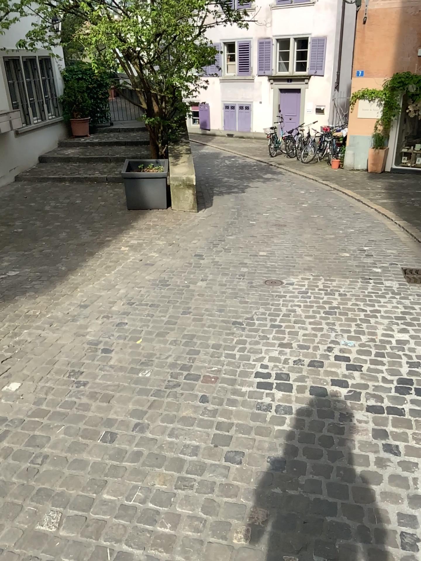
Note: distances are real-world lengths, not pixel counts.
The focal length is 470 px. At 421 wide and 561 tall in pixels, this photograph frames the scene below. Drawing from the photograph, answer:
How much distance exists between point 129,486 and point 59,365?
3.88ft

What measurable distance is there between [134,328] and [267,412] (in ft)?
4.46

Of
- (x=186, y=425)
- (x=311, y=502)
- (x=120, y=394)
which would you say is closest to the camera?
(x=311, y=502)

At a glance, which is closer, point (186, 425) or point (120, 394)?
point (186, 425)

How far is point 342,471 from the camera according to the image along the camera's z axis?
6.80ft

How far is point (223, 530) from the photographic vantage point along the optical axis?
1795 millimetres

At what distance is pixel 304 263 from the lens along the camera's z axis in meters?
4.85

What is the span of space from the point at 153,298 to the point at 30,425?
175 cm

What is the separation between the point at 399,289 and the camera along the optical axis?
13.4ft

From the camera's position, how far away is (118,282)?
172 inches

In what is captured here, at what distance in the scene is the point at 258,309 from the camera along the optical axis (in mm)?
3760

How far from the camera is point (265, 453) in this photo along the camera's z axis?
7.18 feet

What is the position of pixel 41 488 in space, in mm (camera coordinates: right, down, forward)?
(-730, 932, 2025)

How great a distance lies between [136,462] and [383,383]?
1.47 metres

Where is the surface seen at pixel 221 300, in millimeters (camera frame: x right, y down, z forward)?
(101, 219, 3949)

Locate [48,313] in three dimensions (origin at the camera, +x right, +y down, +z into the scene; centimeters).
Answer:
(-130, 31, 375)

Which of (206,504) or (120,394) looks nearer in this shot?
(206,504)

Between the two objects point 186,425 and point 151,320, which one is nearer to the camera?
point 186,425

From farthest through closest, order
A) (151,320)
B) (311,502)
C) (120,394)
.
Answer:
(151,320) > (120,394) > (311,502)

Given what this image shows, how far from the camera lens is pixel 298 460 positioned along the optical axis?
2141 millimetres

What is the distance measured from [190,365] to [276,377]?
0.55 meters

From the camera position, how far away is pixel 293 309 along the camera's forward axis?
3.74 meters

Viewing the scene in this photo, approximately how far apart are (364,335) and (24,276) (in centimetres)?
323
